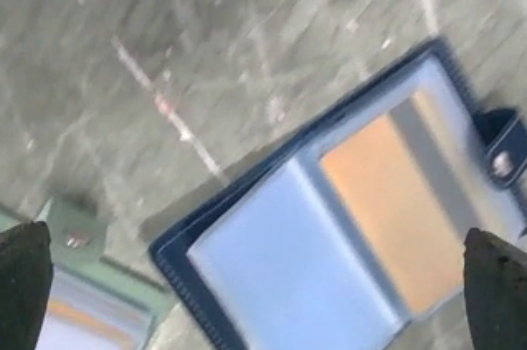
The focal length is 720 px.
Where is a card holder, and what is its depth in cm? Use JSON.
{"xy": [268, 291], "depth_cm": 28.4}
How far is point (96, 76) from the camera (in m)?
0.277
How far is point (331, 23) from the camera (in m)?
0.303
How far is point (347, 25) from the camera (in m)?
0.305
